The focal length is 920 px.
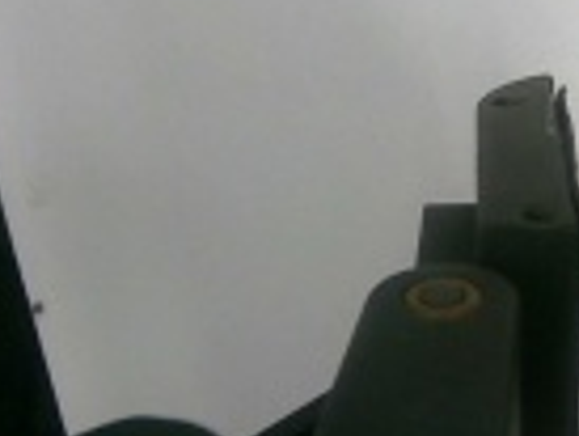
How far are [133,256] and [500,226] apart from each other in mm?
108

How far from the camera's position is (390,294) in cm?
7.8

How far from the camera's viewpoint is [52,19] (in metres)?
0.179

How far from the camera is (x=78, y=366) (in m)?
0.182

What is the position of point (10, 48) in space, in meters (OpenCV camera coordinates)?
(-0.048, -0.031, 0.182)

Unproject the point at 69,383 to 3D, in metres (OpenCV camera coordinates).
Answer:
(-0.038, 0.030, 0.183)

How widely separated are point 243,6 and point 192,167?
0.099ft

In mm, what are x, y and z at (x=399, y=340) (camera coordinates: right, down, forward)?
(9, 9, 72)

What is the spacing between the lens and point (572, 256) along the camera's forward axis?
0.257 feet

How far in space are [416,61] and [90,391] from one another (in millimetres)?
84

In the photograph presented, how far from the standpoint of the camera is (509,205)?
82 mm

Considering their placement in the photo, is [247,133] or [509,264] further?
[247,133]

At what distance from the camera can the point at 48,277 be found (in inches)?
7.18

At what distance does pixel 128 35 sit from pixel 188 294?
0.047 metres

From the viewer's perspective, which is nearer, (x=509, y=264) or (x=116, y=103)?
(x=509, y=264)

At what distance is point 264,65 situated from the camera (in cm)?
16.9

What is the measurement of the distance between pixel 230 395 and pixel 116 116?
0.054 meters

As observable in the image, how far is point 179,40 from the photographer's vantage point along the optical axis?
0.173 metres

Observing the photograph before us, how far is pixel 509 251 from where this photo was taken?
3.14 inches
